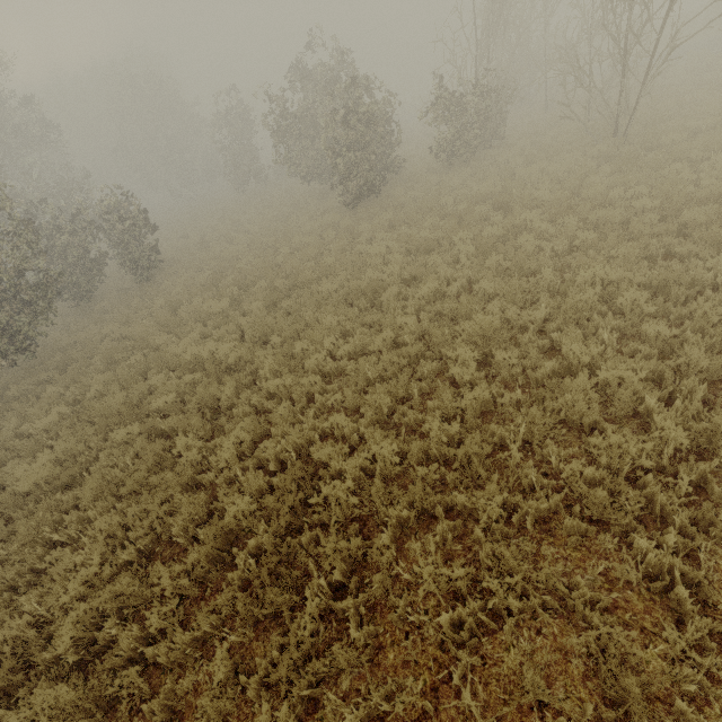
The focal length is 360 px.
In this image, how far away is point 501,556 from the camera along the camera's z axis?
3922 mm

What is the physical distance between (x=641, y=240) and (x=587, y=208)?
82.6 inches

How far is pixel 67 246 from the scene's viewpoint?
649 inches

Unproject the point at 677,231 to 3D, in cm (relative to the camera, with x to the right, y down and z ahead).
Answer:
(718, -293, 820)

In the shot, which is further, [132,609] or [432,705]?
[132,609]

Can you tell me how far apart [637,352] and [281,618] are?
6515mm

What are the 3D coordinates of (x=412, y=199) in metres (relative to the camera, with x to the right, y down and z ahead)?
(2.34, -7.39, 16.48)

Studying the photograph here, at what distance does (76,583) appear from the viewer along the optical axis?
4.89m

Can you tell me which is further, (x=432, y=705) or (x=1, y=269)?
(x=1, y=269)

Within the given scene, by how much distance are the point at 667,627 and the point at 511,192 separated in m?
13.1

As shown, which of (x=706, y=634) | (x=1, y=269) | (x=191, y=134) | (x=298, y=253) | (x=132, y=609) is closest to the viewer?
(x=706, y=634)

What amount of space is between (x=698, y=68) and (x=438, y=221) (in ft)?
60.6

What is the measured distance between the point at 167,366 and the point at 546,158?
50.3 feet

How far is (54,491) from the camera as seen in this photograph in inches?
290

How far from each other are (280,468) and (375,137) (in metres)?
17.5

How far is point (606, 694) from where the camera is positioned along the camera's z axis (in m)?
3.12

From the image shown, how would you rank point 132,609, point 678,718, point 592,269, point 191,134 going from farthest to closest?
point 191,134, point 592,269, point 132,609, point 678,718

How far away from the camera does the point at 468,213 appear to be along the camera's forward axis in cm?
1157

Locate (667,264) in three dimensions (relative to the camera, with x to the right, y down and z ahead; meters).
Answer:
(6.20, -1.95, 7.31)

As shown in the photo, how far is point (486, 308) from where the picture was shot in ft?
25.1

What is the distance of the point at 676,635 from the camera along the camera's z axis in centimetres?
308

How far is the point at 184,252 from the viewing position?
20.2 m
